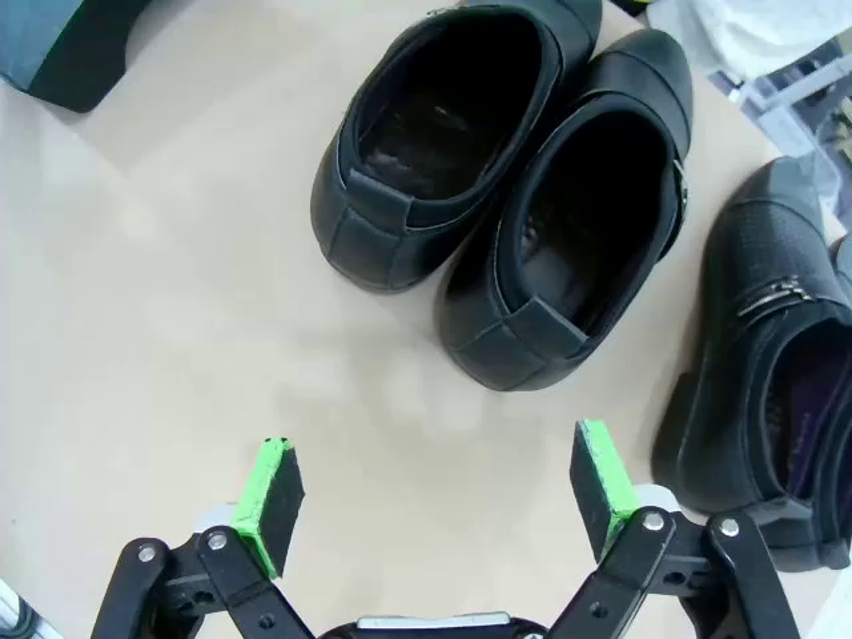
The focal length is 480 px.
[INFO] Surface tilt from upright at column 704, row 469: 6°
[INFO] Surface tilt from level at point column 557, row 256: 10°
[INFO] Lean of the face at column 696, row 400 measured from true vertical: 4°
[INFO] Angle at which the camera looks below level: 80°
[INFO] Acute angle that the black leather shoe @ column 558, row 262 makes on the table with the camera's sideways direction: 56°
